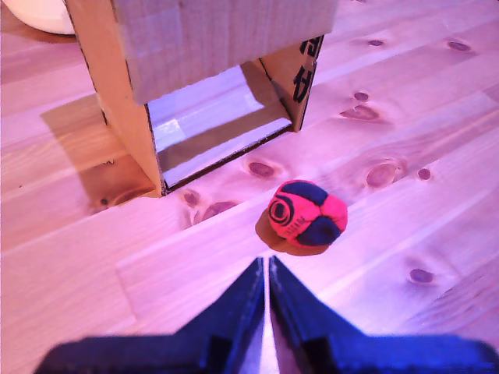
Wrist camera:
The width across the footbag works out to 55 millimetres.
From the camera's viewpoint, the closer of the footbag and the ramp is the footbag.
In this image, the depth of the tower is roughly 197 millimetres.
